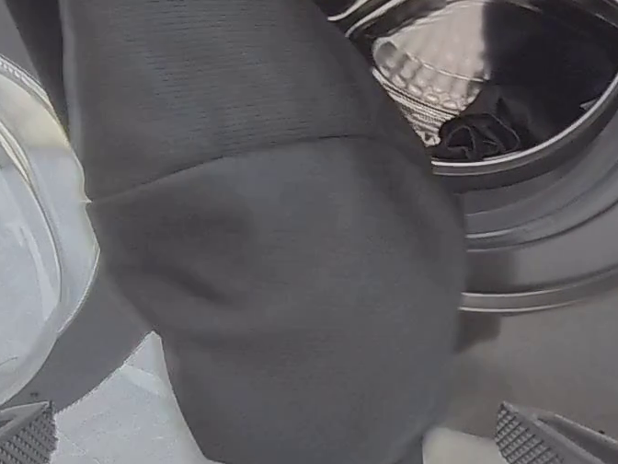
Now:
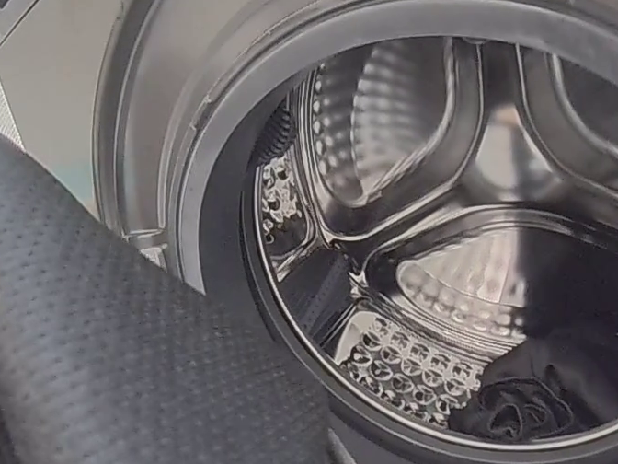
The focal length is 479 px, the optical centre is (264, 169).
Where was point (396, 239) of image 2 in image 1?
[372, 16]
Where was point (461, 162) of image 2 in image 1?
out of view
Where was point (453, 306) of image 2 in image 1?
[423, 78]
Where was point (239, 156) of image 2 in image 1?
out of view
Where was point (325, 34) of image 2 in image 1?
out of view
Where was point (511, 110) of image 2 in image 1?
out of view
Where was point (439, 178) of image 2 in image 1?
out of view
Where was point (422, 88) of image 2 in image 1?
out of view
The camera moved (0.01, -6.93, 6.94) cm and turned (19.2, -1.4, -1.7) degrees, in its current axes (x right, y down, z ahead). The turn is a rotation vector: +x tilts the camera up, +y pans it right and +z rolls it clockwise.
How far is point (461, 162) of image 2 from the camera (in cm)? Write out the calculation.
Match in image 1: out of view, so can't triangulate
Depth by eye ≈ 45.3 cm
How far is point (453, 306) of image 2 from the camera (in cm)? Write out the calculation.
Match in image 1: (423, 78)
Lens distortion: too large to triangulate
Depth by eye ≈ 52.4 cm
